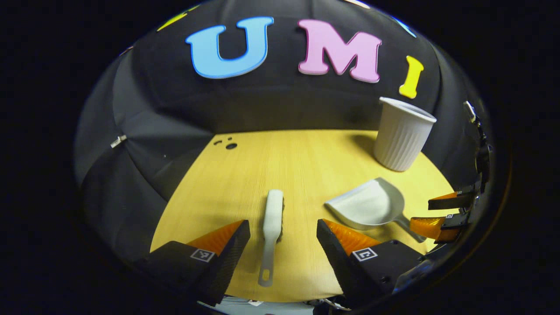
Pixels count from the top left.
Query: Which is farther out, pixel (358, 253) or pixel (283, 85)?
Result: It would be pixel (283, 85).
Query: From where the camera sits, does pixel (303, 155) lie nearer than pixel (353, 201)?
Result: no
Query: Compare the depth of pixel (205, 85) and pixel (188, 108); which is closer to the camera?
Result: Pretty sure it's pixel (205, 85).
Query: Is the gap between the camera and pixel (341, 150) smaller than 10 in?
Result: no
Query: How far apart, point to point, are pixel (283, 85) and pixel (188, 108)?
Result: roughly 18.1 in
Query: Compute the norm of the vector from pixel (303, 155) to pixel (341, 150).
Result: Looks like 6.4 in.
Query: If you measured straight from pixel (358, 253) to pixel (353, 201) with a ruler, what would you get?
Result: Looks like 11.9 in.
